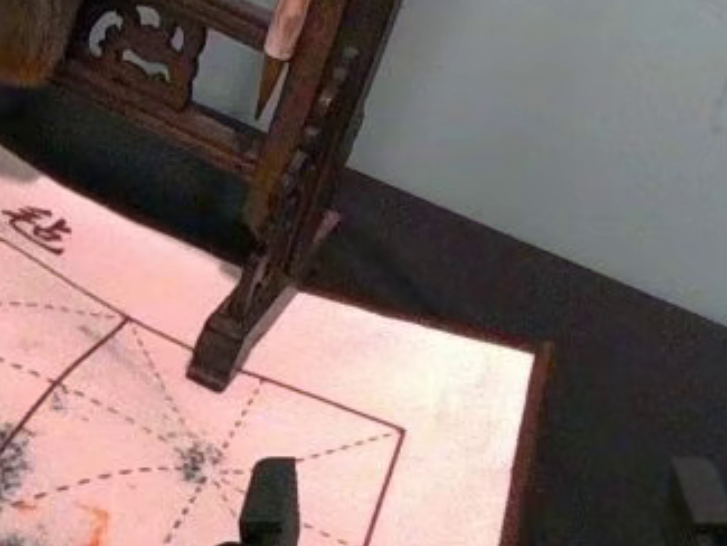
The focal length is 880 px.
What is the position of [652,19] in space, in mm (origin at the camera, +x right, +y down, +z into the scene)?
(126, -111, 369)

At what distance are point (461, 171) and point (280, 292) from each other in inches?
5.79

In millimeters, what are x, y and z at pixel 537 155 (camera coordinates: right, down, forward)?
(84, -56, 414)

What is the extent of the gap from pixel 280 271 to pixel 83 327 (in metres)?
0.065

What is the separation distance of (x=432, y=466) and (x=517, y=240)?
0.168 m

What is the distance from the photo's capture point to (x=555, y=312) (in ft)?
1.279

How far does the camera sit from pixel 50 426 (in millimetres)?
255

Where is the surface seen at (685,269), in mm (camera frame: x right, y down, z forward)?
(159, -1, 424)

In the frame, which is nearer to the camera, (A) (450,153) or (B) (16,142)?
(B) (16,142)

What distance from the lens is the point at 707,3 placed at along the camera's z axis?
0.360 meters

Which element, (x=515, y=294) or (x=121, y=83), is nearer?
(x=121, y=83)

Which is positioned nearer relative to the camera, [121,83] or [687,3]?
[121,83]

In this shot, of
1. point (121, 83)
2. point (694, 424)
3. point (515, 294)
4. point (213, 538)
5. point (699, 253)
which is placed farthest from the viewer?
point (699, 253)

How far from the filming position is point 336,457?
284 millimetres

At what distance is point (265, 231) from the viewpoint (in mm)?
289

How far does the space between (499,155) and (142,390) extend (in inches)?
8.40

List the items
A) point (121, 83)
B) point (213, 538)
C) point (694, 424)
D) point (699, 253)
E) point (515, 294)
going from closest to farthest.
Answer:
point (213, 538)
point (121, 83)
point (694, 424)
point (515, 294)
point (699, 253)

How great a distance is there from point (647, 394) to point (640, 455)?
3.8cm

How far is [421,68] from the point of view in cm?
40.7

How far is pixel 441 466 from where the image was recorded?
0.955ft

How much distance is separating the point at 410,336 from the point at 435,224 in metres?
0.095

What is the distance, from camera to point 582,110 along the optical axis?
1.306 ft

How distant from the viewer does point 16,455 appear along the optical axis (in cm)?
24.6
